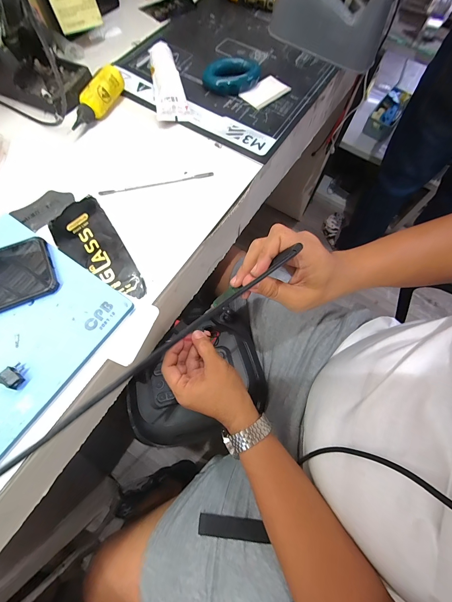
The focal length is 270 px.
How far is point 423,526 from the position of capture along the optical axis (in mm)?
232

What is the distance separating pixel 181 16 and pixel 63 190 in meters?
0.488

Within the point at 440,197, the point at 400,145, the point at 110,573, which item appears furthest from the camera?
the point at 440,197

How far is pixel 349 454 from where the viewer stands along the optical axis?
286mm

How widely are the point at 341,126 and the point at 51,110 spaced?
724 millimetres

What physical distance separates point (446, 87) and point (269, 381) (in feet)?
2.396

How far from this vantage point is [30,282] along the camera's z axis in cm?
31.1

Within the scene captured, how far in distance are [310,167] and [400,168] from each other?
318 mm

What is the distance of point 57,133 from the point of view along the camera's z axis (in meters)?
0.414

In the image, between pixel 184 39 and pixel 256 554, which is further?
pixel 184 39

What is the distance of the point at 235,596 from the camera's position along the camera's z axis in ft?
1.153

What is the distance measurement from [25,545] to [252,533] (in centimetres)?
50.0

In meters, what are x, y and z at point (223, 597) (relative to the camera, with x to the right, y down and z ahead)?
(-0.003, 0.390, 0.353)

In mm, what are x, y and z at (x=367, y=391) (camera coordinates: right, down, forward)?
(158, 101, 299)

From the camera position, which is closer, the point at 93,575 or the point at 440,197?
the point at 93,575

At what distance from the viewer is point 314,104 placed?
482mm

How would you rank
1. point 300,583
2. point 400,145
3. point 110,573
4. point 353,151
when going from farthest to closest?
1. point 353,151
2. point 400,145
3. point 110,573
4. point 300,583

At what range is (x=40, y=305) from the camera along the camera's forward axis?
0.305 m

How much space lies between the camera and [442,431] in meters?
0.248

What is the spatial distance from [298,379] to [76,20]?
720 millimetres

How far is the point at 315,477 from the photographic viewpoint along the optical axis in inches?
13.00

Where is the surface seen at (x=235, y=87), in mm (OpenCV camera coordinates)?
(16, -359, 453)

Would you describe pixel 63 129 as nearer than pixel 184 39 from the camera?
Yes
